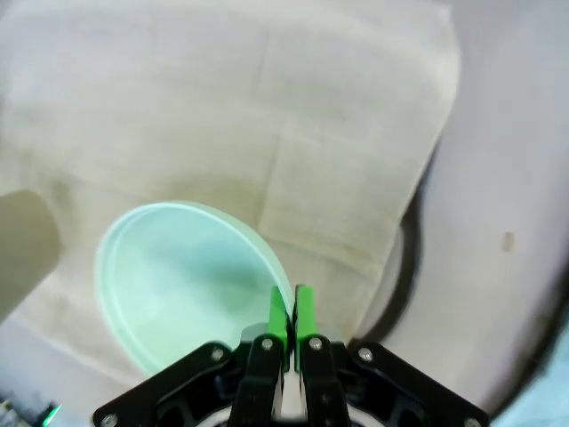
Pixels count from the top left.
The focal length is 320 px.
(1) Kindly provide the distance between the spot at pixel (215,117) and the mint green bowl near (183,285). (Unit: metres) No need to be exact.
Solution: 0.11
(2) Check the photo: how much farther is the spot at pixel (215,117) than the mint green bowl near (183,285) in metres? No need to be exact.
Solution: 0.03
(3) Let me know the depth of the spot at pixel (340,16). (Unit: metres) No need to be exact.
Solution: 0.18
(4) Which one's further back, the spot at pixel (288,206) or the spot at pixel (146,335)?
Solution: spot at pixel (288,206)
